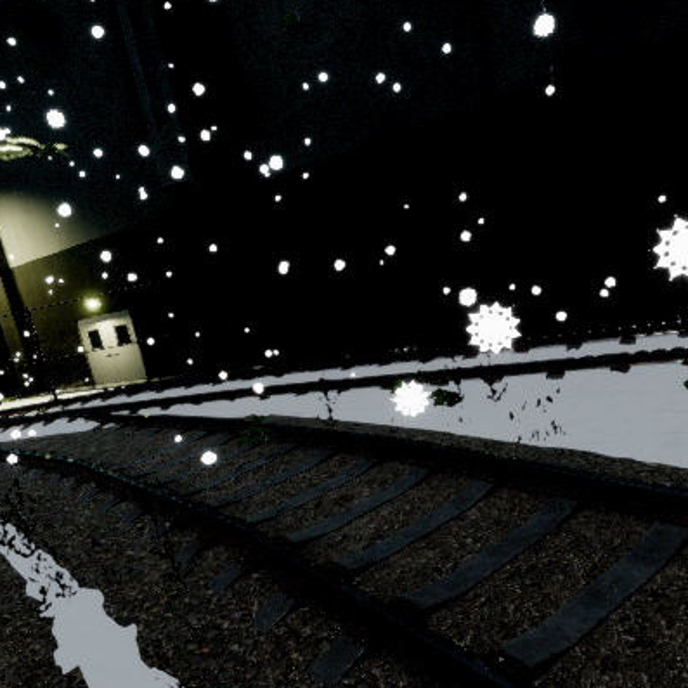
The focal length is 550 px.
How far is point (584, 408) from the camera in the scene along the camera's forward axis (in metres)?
6.90

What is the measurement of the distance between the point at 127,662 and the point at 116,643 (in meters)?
0.29

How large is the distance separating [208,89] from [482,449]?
1351cm

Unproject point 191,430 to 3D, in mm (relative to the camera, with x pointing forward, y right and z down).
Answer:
(9452, -2648, 1538)

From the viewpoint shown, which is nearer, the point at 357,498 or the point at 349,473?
the point at 357,498

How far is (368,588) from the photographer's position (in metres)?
3.64

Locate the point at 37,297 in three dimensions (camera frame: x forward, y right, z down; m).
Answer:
(21.17, -11.78, -1.71)

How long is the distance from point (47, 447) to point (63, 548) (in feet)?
18.5

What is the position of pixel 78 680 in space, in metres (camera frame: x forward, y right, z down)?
(3.39, -1.73, 2.20)

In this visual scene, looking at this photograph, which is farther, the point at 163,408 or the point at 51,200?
the point at 51,200

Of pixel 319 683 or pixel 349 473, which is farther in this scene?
pixel 349 473

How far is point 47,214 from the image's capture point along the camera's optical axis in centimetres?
1983

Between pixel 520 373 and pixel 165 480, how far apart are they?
5.45m

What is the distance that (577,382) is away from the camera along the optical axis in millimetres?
7844

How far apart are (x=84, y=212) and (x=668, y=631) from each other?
65.9 feet

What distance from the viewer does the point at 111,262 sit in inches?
740

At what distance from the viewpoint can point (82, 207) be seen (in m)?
18.9

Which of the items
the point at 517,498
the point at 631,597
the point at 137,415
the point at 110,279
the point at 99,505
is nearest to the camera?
the point at 631,597

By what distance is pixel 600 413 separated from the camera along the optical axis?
660 centimetres

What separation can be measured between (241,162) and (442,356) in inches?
323

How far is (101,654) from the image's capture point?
3621 mm

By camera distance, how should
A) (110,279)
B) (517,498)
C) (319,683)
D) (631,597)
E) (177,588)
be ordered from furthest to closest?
(110,279) > (517,498) > (177,588) > (631,597) > (319,683)

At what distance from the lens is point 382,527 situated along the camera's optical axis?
4508 millimetres
